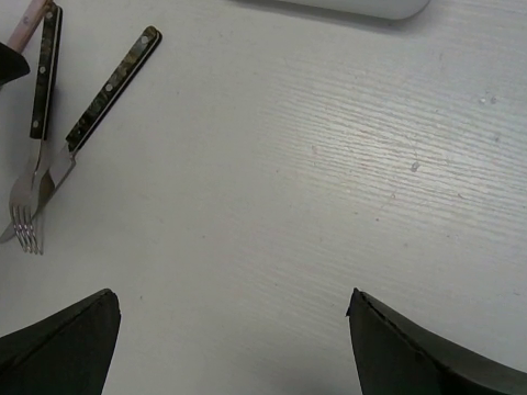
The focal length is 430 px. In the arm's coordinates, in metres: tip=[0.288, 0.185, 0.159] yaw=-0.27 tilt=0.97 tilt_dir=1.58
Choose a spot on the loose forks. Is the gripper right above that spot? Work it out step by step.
Loose forks: pixel (41, 87)
Spot straight below the gripper: (322, 285)
Gap right in the picture ≈ -0.237 m
Gap up in the picture ≈ 0.160 m
Picture right, in the arm's axes = (cos(yaw), sin(yaw)) = (cos(-0.27), sin(-0.27)) = (0.964, -0.267)
Picture up, in the arm's axes = (-sin(yaw), cos(yaw)) = (0.267, 0.964)
Move = gap right × picture right + gap up × picture up = -0.237 × (0.964, -0.267) + 0.160 × (0.267, 0.964) = (-0.186, 0.218) m
Goal = tip + move = (0.288, 0.185) + (-0.186, 0.218) = (0.102, 0.403) m
Distance to move = √((-0.186)² + 0.218²) = 0.287 m
Lined up (within 0.02 m)? 0.287 ≥ 0.02, so no
